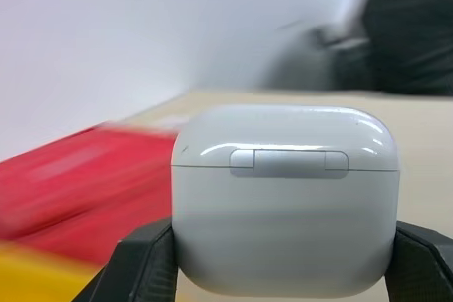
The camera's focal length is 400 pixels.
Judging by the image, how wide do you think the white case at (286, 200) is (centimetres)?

About 5.0 centimetres.

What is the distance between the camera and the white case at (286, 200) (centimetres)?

8.6 centimetres or so.

